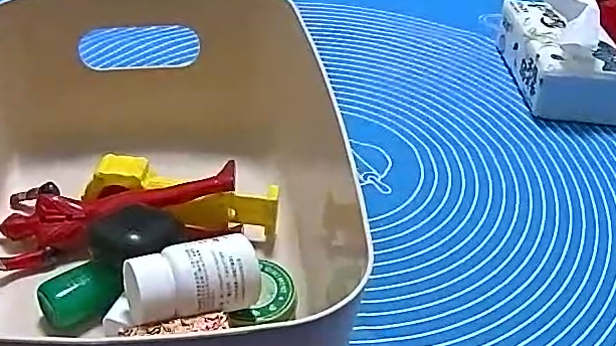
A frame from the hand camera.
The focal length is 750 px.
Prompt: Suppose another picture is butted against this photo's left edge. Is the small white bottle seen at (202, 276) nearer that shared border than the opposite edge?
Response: yes

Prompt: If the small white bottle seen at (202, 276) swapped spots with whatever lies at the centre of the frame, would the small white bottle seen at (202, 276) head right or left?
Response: right

